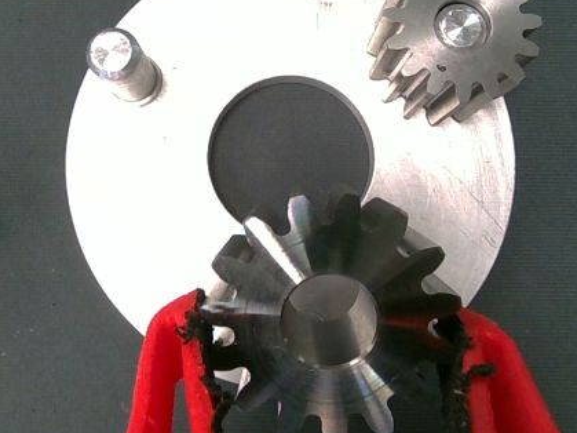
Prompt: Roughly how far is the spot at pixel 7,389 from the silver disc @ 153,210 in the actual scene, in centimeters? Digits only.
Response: 7.0

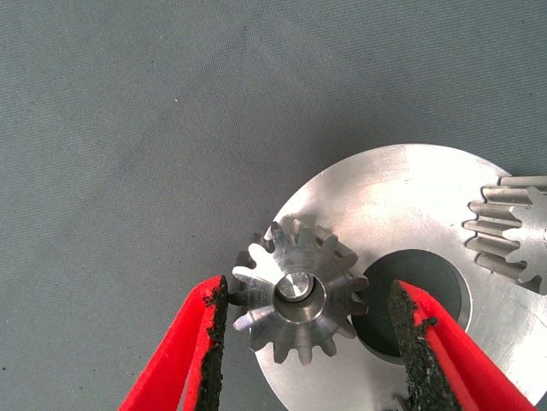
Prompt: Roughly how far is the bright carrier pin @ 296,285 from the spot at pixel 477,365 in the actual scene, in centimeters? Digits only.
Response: 4.8

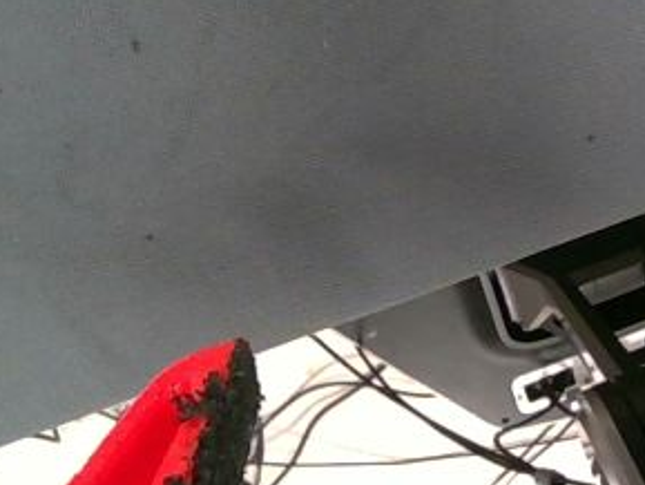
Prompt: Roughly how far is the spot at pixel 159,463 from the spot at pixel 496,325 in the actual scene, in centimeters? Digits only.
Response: 84.0

